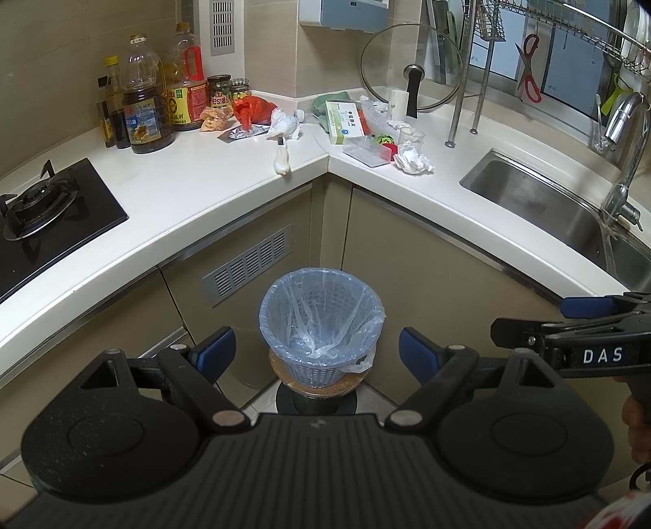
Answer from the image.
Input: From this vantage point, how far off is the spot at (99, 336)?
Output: Approximately 36.6 cm.
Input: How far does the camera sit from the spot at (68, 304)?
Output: Close to 29.0 cm.
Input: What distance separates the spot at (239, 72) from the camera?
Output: Depth: 77.4 cm.
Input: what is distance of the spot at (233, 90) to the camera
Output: I'd say 73.9 cm.
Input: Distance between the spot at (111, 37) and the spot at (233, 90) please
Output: Somewhere around 41.8 cm.
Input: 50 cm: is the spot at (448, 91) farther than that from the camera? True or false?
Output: True.
